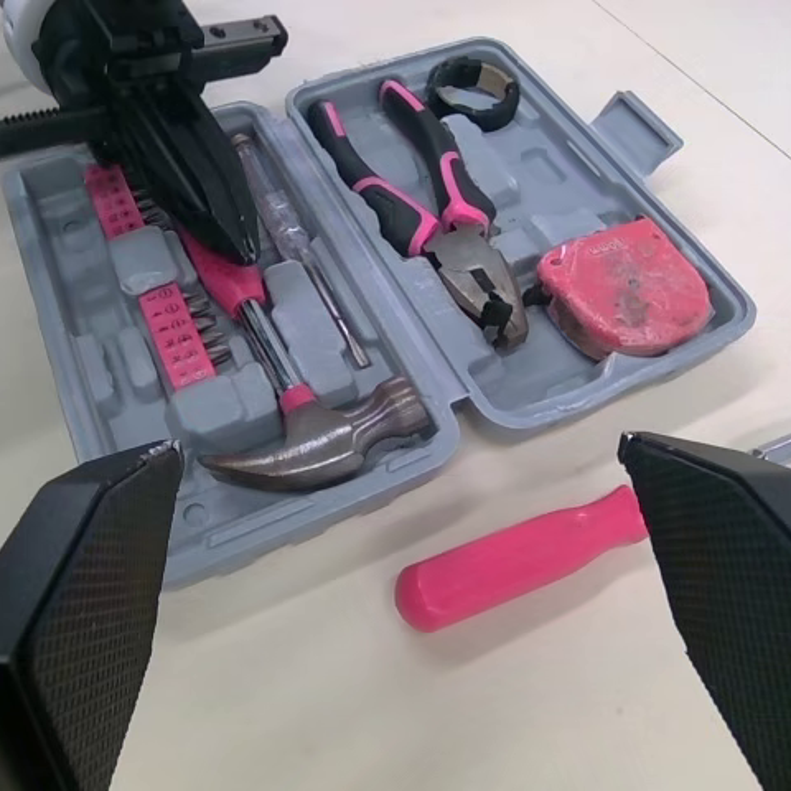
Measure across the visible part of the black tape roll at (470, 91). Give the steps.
True size ≈ 4.5 cm
Opposite edges: (428, 77), (516, 107)
Apparent size = √((516 − 428)² + (107 − 77)²) = 93 px
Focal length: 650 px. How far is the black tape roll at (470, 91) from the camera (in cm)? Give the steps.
Distance from the camera = focal length × true size / apparent size = 650 × 4.5 / 93 = 31.5 cm
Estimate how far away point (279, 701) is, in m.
0.19
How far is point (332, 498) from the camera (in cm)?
20.4
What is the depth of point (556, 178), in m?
0.29
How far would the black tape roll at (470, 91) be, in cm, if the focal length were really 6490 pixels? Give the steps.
Distance from the camera = focal length × true size / apparent size = 6490 × 4.5 / 93 = 314.0 cm
